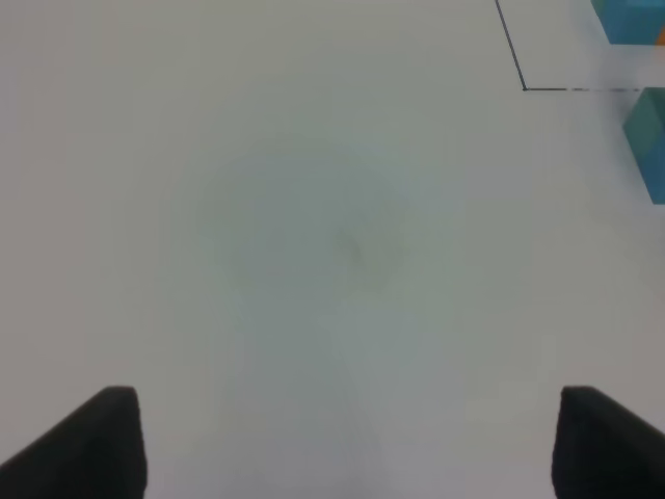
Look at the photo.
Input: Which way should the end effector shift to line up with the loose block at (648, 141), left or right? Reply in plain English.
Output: To bring the tool in line with the loose block at (648, 141), nudge it right.
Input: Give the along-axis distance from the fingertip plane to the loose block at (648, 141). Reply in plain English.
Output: Along where the gripper points, the separation between its tips and the loose block at (648, 141) is 36.9cm.
